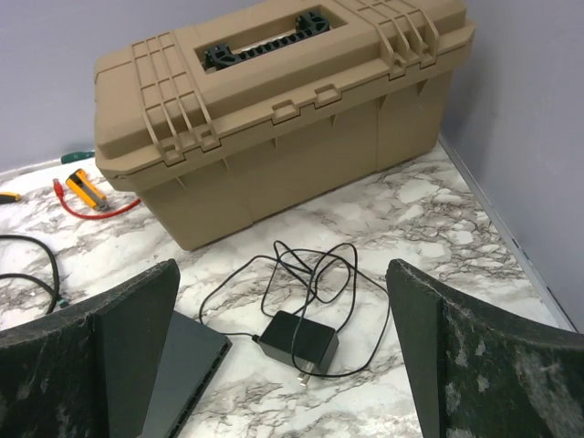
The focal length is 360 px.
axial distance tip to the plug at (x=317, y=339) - 6.0 cm.
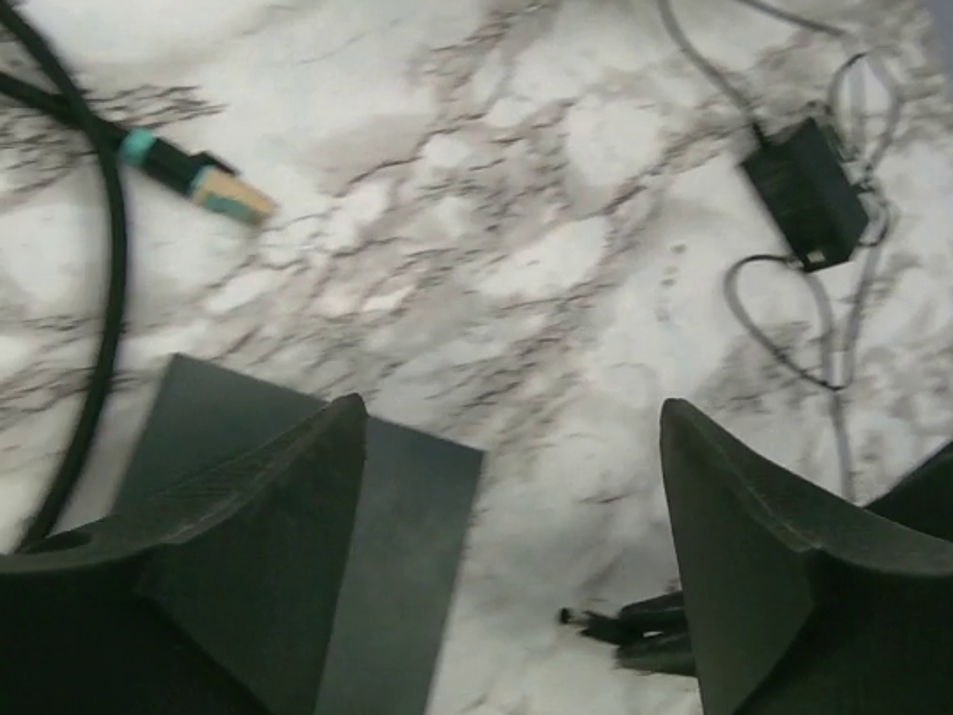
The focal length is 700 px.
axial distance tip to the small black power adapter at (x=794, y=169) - 21.0 cm.
